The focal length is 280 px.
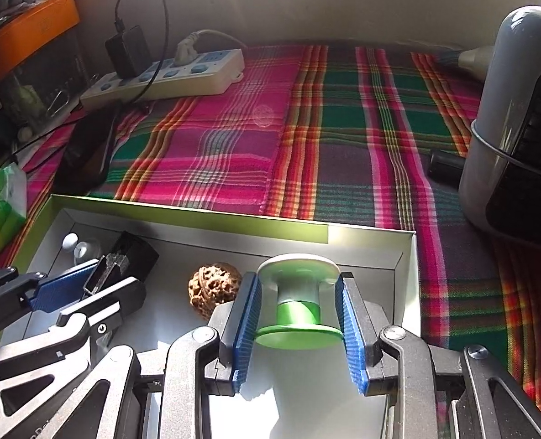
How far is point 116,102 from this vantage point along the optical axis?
0.30 metres

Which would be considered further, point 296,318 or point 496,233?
point 496,233

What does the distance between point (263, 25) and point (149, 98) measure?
197 millimetres

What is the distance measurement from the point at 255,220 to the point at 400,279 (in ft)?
0.23

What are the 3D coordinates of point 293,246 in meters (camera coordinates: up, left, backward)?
(-0.013, -0.011, -0.131)

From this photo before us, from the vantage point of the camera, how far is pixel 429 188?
157 mm

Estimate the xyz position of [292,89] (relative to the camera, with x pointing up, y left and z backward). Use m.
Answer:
(0.129, -0.020, -0.256)

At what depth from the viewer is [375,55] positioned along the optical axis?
0.29 m

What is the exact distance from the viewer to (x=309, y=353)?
0.12 m

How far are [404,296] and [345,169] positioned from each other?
0.10 m

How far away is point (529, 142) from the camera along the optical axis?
2.98 inches

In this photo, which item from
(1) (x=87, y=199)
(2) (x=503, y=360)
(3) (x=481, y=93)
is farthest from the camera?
(3) (x=481, y=93)

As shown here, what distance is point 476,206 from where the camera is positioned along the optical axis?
0.388ft

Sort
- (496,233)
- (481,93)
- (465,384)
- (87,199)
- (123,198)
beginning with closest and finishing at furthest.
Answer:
1. (465,384)
2. (496,233)
3. (87,199)
4. (123,198)
5. (481,93)

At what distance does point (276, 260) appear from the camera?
0.11 metres

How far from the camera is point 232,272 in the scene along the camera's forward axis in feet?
0.40

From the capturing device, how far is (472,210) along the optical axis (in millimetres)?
124

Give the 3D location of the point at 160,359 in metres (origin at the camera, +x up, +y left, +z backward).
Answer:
(-0.043, 0.034, -0.074)

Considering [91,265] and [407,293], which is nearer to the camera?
[407,293]

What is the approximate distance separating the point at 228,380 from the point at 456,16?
17.56 inches

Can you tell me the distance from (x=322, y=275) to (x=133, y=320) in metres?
0.11

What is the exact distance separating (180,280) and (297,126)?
147 millimetres

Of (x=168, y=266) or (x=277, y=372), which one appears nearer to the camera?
(x=277, y=372)
